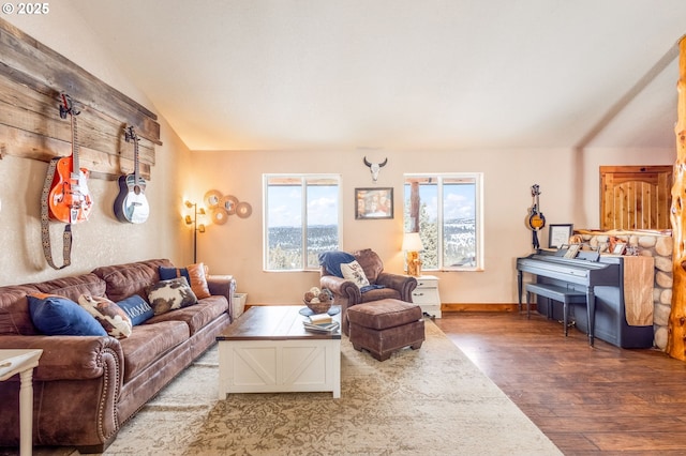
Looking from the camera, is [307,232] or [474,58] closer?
[474,58]

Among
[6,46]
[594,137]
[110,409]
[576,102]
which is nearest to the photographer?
[110,409]

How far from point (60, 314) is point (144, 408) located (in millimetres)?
836

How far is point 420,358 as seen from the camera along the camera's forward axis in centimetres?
291

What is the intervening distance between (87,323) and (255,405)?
3.89 feet

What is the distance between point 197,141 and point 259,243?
1691 millimetres

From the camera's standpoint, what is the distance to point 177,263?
426 cm

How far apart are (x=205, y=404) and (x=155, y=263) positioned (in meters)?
1.79

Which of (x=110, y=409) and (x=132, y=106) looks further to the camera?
(x=132, y=106)

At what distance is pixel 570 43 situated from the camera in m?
2.87

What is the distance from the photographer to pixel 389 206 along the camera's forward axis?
466cm

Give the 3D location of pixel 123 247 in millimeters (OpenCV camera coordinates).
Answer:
(-2291, 207, 3258)

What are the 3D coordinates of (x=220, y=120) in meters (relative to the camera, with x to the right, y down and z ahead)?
(-1.55, -1.36, 3.95)

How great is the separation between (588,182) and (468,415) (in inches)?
166

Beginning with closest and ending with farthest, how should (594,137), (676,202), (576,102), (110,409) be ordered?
1. (110,409)
2. (676,202)
3. (576,102)
4. (594,137)

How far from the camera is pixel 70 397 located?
166 cm

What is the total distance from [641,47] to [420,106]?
6.77ft

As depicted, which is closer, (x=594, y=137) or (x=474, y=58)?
(x=474, y=58)

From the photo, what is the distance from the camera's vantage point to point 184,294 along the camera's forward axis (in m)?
3.04

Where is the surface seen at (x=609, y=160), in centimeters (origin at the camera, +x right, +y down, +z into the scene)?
(386, -99, 452)

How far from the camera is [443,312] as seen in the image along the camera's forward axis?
4.57m

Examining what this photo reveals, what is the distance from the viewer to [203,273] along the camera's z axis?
3500mm

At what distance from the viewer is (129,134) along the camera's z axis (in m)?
3.25
